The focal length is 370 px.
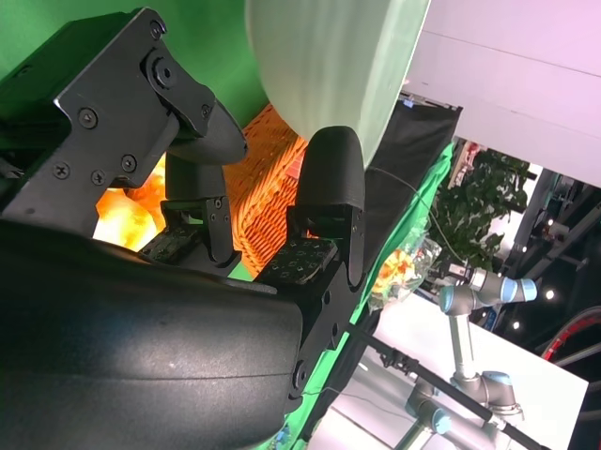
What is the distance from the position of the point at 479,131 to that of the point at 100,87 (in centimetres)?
293.9

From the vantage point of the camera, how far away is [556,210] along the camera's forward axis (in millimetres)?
4978

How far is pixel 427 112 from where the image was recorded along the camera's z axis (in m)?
1.212

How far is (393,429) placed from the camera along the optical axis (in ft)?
5.335

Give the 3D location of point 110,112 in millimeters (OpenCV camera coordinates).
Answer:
(-35, -20, 66)

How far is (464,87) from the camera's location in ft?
8.039

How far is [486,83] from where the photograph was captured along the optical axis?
2356 millimetres

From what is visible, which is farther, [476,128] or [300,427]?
[476,128]

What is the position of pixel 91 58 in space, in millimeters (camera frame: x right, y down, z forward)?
(-37, -29, 63)

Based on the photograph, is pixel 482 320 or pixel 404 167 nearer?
pixel 404 167

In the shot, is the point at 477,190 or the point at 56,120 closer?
the point at 56,120

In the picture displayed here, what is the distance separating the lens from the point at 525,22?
6.619 ft

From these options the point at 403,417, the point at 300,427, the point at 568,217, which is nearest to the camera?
the point at 300,427

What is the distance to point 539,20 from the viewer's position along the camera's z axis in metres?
1.981

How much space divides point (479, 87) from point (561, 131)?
58.4cm

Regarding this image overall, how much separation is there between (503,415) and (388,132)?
3.946 ft

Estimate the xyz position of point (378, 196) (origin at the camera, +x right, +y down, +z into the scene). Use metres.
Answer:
(0.223, -0.084, 1.100)

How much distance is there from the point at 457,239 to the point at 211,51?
423.2 centimetres

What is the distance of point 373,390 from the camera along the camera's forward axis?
5.102ft

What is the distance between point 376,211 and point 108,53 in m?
1.043

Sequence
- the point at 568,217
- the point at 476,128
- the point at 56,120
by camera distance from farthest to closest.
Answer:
the point at 568,217 > the point at 476,128 > the point at 56,120

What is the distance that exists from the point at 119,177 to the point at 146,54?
0.025 metres

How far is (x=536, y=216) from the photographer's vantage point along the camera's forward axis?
4972 millimetres
